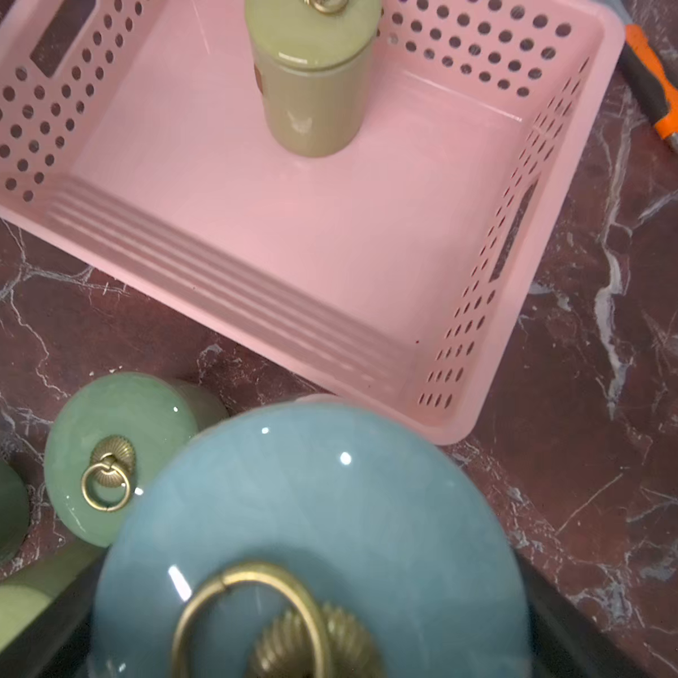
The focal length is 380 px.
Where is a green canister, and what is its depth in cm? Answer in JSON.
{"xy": [310, 36], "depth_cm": 21.3}
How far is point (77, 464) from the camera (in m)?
0.185
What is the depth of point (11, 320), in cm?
29.2
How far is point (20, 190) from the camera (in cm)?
27.3
